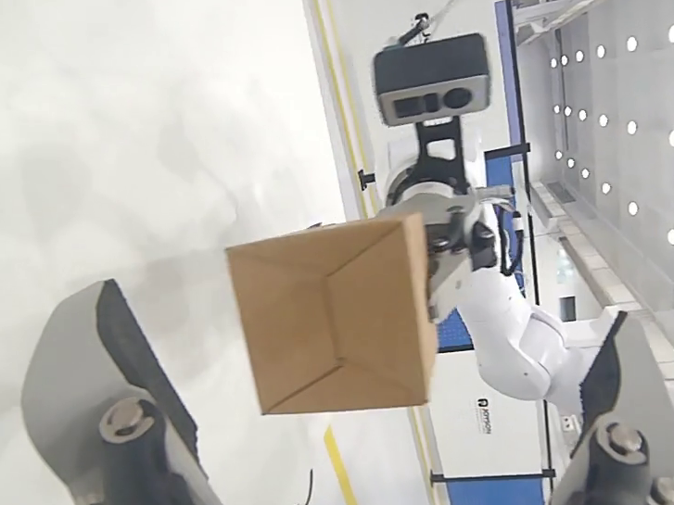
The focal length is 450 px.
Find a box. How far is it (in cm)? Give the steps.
Position in the image: (340, 330)
Edge pixels: (244, 329), (427, 308)
Size in pixels = sqrt((427 - 244)^2 + (329 - 308)^2) = 184 px
Actual size: about 8.5 cm
Depth = focal length * actual size / size in pixels = 450 * 8.5 / 184 = 20.8 cm
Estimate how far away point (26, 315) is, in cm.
20.2
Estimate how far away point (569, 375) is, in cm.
56.9
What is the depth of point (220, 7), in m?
0.403
